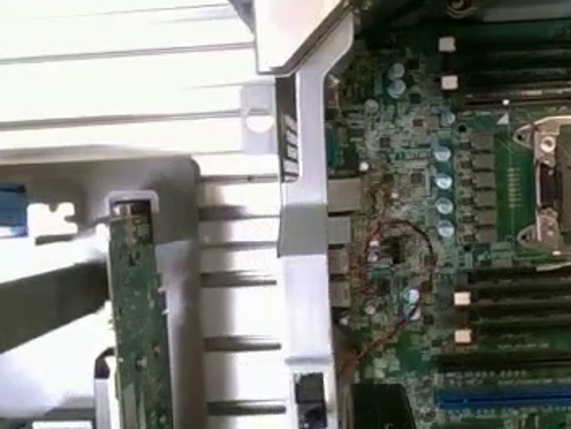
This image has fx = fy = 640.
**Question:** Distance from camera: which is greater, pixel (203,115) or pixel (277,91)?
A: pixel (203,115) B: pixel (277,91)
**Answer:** A

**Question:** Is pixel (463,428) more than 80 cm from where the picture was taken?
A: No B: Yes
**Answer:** A

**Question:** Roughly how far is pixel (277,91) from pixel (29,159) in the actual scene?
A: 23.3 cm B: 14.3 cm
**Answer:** A

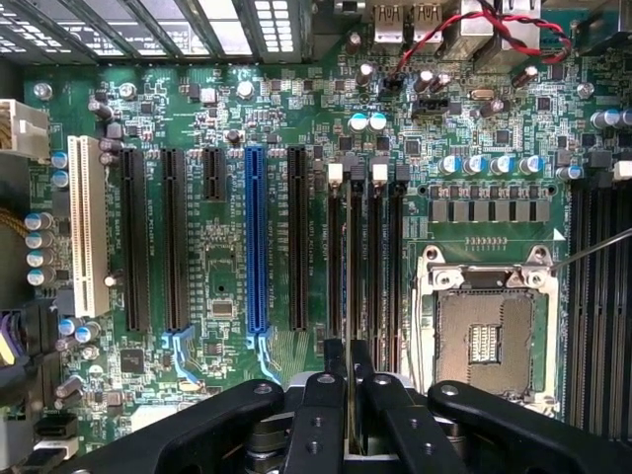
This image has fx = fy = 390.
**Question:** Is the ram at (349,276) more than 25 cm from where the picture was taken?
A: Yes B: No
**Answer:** B

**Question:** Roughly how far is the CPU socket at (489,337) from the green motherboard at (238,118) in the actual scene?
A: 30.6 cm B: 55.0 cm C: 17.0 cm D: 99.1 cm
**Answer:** C

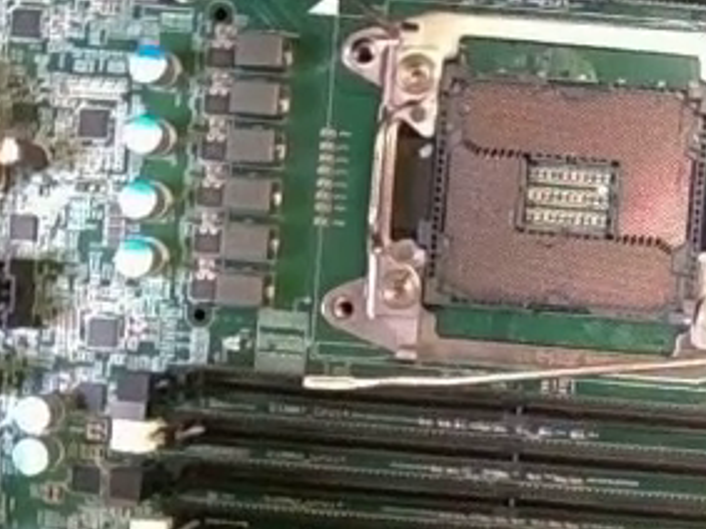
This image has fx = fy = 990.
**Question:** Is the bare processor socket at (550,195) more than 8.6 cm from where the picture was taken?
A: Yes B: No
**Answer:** A

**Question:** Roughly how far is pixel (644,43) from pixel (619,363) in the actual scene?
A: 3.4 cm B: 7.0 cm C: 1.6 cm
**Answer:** B

